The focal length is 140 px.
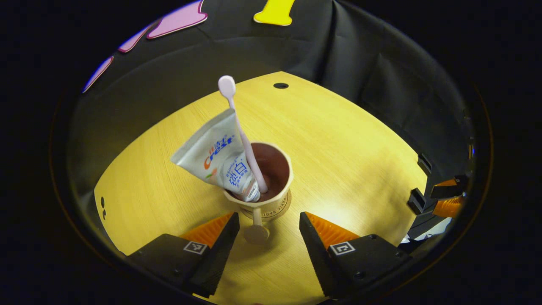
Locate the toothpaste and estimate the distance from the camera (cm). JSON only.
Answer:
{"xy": [216, 156], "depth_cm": 8.7}

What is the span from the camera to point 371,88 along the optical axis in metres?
0.464

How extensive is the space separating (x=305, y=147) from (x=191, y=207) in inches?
10.31

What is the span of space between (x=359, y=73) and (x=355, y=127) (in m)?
0.491

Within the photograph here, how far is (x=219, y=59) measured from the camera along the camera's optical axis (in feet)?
0.916

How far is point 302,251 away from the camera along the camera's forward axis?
16.3 centimetres

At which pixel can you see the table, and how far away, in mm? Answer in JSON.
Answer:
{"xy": [360, 144], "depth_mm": 277}

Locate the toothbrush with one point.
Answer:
(239,126)

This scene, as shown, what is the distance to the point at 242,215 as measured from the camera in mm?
200

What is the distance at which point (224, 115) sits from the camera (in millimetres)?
78

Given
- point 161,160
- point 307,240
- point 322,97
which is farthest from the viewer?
point 322,97

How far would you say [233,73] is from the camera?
14.20 inches

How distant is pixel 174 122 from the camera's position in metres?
0.316

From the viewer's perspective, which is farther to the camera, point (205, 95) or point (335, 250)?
point (205, 95)

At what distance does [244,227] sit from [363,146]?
0.318 m

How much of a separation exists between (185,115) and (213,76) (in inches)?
6.39

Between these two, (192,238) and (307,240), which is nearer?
(192,238)

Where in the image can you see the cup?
(276, 169)

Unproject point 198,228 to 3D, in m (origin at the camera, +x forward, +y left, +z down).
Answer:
(0.093, 0.065, 0.073)

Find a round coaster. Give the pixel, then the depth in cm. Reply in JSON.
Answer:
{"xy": [283, 208], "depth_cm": 20.5}

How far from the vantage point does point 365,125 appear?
1.028 ft

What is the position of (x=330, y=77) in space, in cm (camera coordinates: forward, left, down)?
(57.5, -32.8, -49.4)
